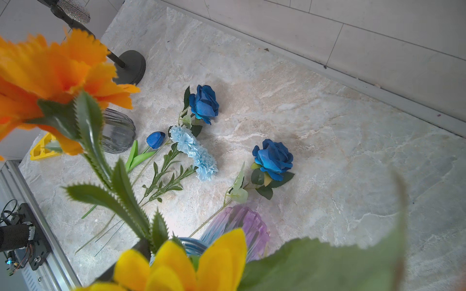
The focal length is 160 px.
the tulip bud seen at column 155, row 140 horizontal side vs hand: left
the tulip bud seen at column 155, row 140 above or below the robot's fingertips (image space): above
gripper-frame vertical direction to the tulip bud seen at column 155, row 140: down
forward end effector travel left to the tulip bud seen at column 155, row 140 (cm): 30.6
